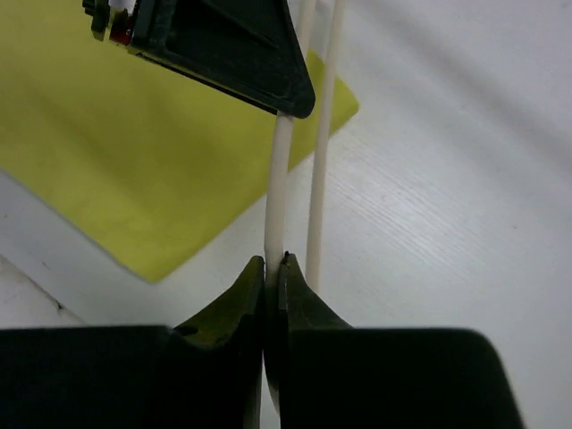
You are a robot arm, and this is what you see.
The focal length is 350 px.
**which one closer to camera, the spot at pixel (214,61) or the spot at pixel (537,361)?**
the spot at pixel (214,61)

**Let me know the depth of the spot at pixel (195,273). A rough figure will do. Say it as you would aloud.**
thirty centimetres

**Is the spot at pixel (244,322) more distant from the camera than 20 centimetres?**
no

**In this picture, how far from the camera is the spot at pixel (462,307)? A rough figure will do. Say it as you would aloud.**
thirty-one centimetres

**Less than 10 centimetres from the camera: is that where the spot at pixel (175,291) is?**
no

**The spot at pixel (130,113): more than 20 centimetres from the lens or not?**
yes

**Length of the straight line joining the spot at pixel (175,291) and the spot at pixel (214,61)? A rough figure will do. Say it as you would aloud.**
twenty-two centimetres

